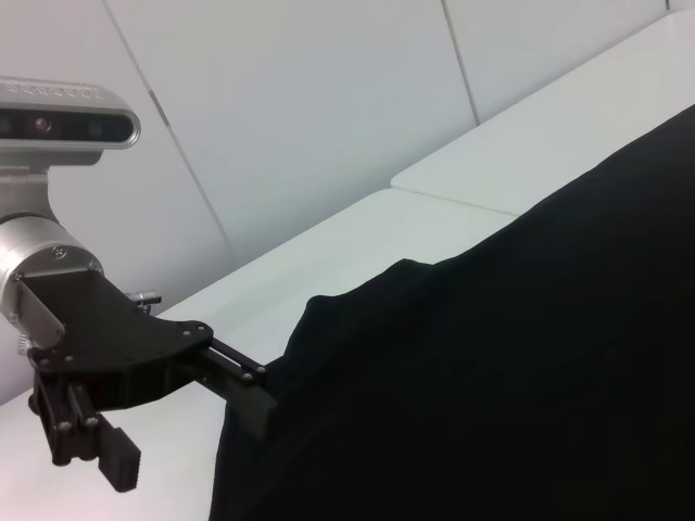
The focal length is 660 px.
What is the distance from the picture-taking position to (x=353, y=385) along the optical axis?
491 millimetres

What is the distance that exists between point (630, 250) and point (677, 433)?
0.196 metres

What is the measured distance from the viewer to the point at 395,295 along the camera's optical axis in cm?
58.5

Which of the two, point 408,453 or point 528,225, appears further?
point 528,225

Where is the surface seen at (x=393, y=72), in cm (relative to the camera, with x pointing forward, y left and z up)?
(86.9, -5.2, 25.1)

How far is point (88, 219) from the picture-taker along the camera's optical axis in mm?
770

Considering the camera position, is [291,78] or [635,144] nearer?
[635,144]

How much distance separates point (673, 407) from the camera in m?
0.369

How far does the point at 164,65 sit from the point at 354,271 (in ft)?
1.071

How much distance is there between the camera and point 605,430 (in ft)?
1.219

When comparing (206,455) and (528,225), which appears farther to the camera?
(528,225)

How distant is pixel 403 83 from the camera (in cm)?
87.9

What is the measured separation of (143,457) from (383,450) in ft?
0.706

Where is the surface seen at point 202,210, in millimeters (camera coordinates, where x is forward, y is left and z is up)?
(823, 189, 66)

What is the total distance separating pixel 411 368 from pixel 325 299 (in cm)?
17.7

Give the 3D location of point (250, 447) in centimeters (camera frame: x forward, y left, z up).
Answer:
(47.5, 7.5, -13.3)

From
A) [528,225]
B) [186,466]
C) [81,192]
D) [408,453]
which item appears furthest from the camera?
[81,192]

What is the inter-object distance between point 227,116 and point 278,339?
1.050 feet

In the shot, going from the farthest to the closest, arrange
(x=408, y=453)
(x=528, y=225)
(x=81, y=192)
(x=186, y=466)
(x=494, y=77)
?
1. (x=494, y=77)
2. (x=81, y=192)
3. (x=528, y=225)
4. (x=186, y=466)
5. (x=408, y=453)

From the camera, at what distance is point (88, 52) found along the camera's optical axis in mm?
715

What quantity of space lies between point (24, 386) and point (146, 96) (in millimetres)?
355

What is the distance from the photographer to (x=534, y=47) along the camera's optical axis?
949 mm

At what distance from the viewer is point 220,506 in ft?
1.419
